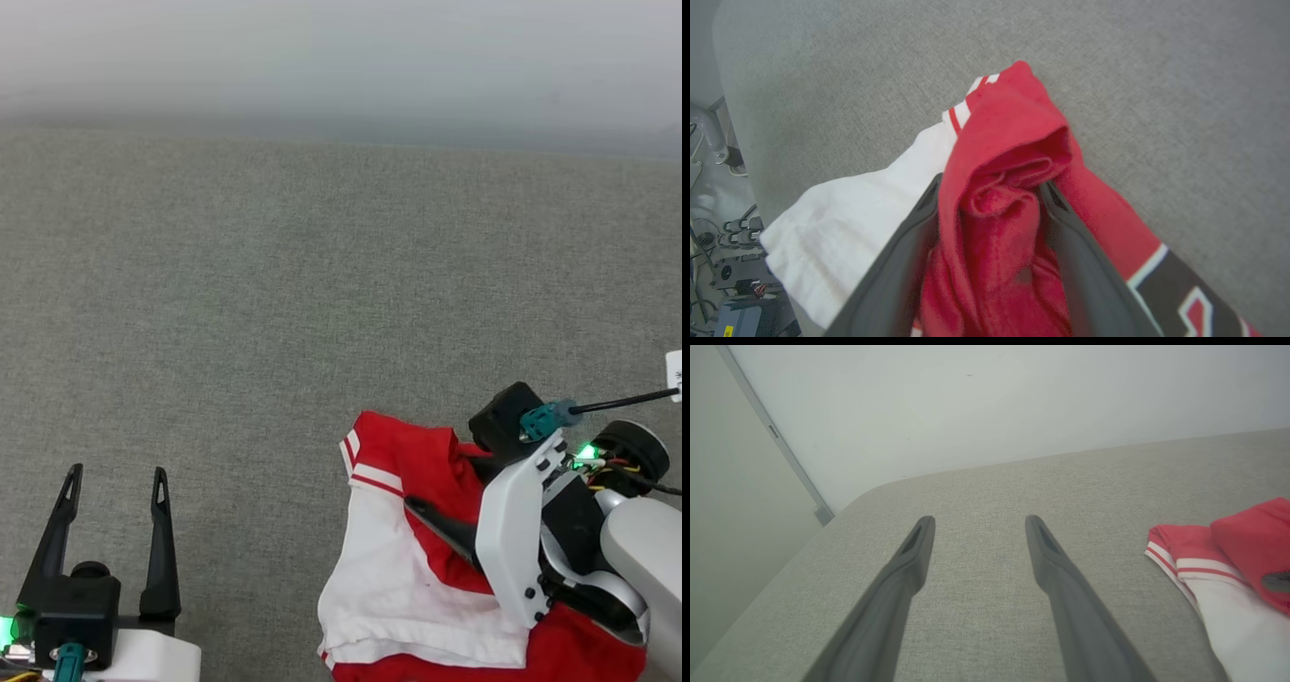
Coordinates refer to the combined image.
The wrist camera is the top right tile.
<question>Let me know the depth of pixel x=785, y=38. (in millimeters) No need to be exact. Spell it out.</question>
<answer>Two hundred eighteen millimetres</answer>
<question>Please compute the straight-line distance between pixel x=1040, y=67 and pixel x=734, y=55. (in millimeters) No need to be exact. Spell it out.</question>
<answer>Three hundred forty millimetres</answer>
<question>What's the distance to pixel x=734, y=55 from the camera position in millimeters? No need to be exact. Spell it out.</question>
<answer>Two hundred forty-two millimetres</answer>
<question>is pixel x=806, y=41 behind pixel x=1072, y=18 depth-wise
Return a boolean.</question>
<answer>True</answer>
